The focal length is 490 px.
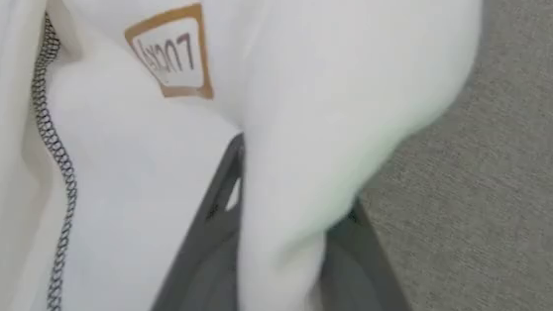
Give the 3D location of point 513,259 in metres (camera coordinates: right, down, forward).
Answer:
(0.096, 0.042, 0.203)

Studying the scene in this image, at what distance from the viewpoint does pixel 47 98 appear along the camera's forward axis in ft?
0.506

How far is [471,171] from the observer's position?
0.206m

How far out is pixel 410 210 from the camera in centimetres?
20.2

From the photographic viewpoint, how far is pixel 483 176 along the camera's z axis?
0.206 meters

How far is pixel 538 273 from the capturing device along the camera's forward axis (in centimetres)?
20.4

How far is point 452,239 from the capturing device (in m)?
0.202

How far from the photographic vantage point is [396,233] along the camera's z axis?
0.658 feet

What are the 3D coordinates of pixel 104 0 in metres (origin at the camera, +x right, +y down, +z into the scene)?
(-0.049, -0.044, 0.134)

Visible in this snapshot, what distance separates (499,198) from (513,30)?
0.078m

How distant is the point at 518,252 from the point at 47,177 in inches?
7.08

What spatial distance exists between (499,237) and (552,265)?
25 mm

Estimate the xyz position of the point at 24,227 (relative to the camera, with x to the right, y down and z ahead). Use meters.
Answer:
(-0.077, 0.022, 0.153)

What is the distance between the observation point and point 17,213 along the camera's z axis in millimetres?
151

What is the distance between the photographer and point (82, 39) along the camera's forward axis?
0.495 feet
